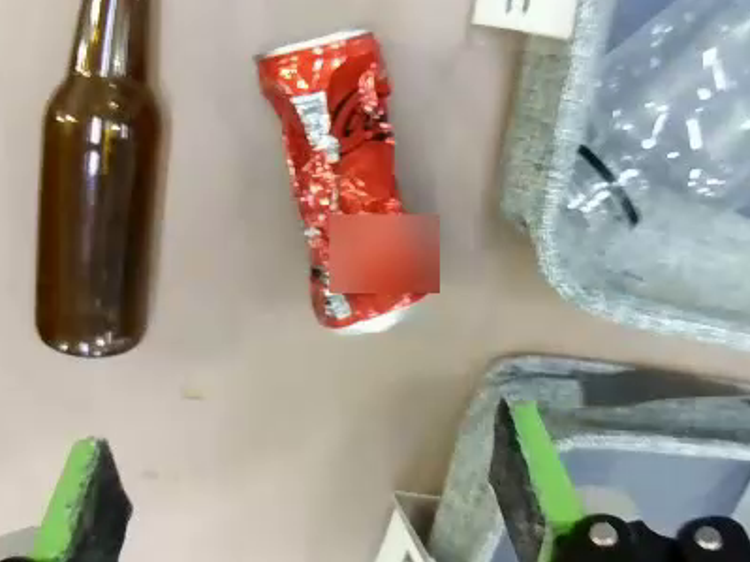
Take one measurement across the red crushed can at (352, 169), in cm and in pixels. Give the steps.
Real span ~ 11.7 cm
Endpoints: (321, 38), (389, 323)
Span in pixels = sqrt((389 - 321)**2 + (323 - 38)**2) = 293 px
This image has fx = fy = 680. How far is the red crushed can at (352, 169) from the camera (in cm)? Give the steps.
Distance = focal length * real span / span in pixels = 680 * 11.7 / 293 = 27.2 cm
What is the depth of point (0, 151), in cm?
32.5
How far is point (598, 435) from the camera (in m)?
0.248
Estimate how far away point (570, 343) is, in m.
0.319
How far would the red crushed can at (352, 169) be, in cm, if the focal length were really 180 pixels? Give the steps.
Distance = focal length * real span / span in pixels = 180 * 11.7 / 293 = 7.2 cm
